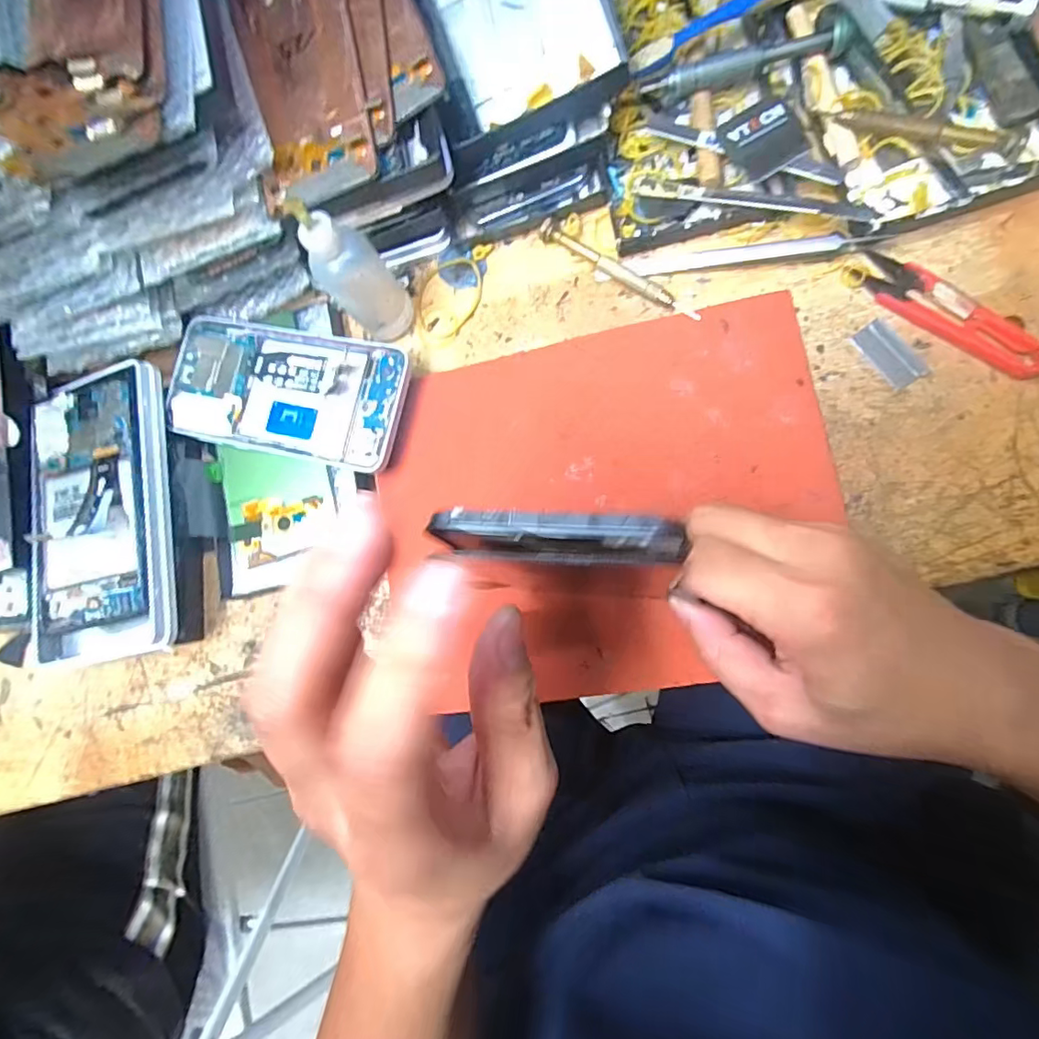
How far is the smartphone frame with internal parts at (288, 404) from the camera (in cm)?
33.7
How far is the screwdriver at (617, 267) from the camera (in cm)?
31.6
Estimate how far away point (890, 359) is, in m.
0.283
